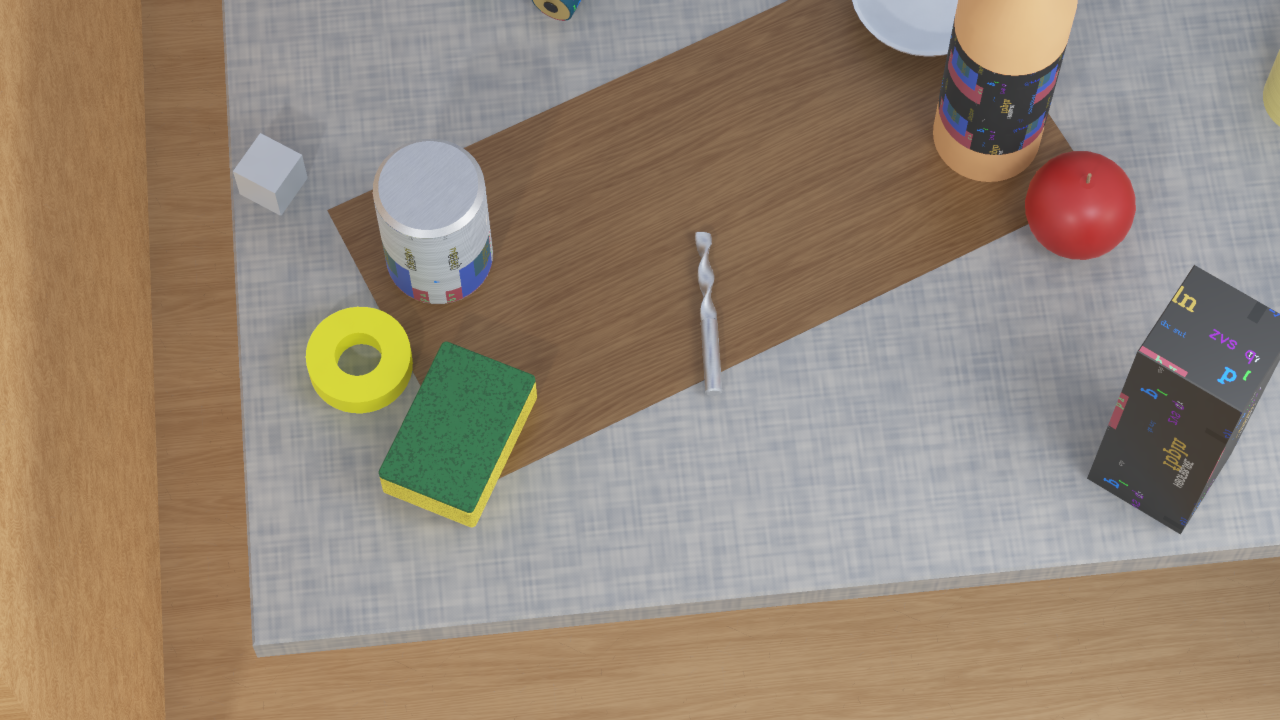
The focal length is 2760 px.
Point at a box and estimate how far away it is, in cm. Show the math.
Pixel: (1188, 399)
Endpoints: (1131, 367), (1242, 431)
Size in pixels = √((1242 - 1131)² + (431 - 367)²) = 128 px
True size ≈ 7.7 cm
Distance = focal length · true size / size in pixels = 2760 · 7.7 / 128 = 166.0 cm
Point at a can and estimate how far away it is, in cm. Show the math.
Pixel: (433, 220)
Endpoints: (380, 230), (487, 212)
Size in pixels = √((487 - 380)² + (230 - 212)²) = 109 px
True size ≈ 7.1 cm
Distance = focal length · true size / size in pixels = 2760 · 7.1 / 109 = 179.8 cm
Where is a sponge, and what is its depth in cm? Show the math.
Pixel: (458, 434)
Endpoints: (422, 507), (493, 359)
Size in pixels = √((493 - 422)² + (507 - 359)²) = 164 px
True size ≈ 11.1 cm
Distance = focal length · true size / size in pixels = 2760 · 11.1 / 164 = 186.8 cm
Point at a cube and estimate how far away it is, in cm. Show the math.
Pixel: (270, 174)
Endpoints: (244, 156), (297, 192)
Size in pixels = √((297 - 244)² + (192 - 156)²) = 64 px
True size ≈ 4.4 cm
Distance = focal length · true size / size in pixels = 2760 · 4.4 / 64 = 189.8 cm
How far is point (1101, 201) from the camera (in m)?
1.86
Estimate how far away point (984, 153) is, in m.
1.90
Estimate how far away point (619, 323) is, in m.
1.90
